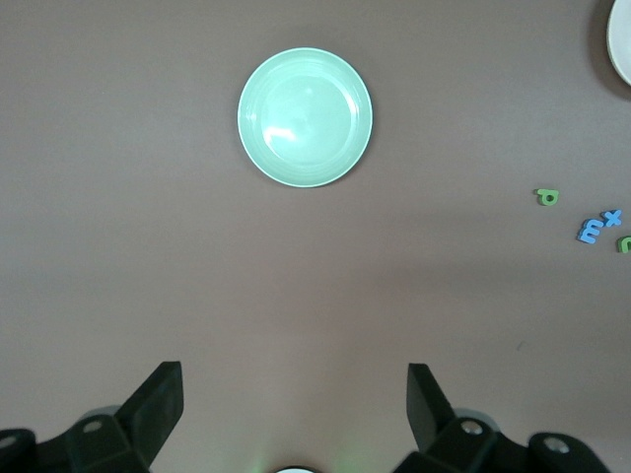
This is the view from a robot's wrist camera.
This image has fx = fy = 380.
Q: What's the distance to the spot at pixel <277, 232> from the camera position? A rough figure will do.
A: 25 in
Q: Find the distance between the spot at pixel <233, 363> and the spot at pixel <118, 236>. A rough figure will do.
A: 11 in
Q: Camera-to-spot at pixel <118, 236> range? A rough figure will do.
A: 25 in
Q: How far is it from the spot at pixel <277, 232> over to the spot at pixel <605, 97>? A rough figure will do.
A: 21 in
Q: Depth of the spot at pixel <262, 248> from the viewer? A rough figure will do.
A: 25 in
